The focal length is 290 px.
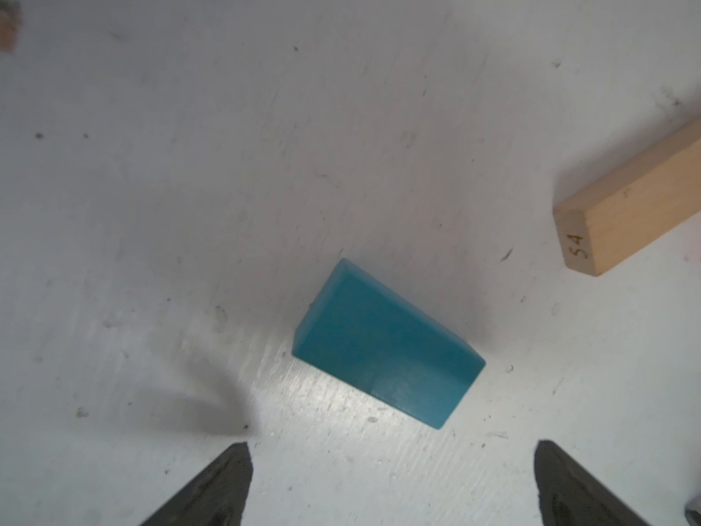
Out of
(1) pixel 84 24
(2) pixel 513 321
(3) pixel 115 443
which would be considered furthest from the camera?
(2) pixel 513 321

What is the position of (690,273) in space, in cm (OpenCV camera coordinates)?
(16.1, 0.4, 13.1)

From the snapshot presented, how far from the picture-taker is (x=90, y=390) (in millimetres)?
93

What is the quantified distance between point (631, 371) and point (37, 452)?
242mm

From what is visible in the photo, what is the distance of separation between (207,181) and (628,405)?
0.215 m

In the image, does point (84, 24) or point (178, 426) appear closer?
point (84, 24)

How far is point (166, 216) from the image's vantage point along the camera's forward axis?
8.6cm

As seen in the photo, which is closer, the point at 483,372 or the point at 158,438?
the point at 158,438

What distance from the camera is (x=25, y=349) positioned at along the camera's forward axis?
0.285ft

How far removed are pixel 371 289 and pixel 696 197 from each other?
12.8 cm

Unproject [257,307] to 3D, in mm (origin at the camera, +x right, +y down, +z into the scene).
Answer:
(-30, 14, 97)

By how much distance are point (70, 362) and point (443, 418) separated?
121 millimetres

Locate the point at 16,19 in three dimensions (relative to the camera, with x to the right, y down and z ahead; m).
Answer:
(-0.075, -0.051, 0.072)

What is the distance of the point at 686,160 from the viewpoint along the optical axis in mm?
102

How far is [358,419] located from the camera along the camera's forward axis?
11.5 cm

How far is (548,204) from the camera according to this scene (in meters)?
0.109

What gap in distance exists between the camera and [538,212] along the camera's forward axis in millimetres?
109

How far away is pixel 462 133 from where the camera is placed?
3.81 inches

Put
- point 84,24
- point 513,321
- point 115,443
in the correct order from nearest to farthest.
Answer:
point 84,24, point 115,443, point 513,321

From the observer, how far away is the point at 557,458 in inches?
2.90

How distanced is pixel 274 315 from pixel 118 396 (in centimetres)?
5.3

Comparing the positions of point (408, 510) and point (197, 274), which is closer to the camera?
point (197, 274)

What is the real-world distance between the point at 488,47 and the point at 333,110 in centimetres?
5.3
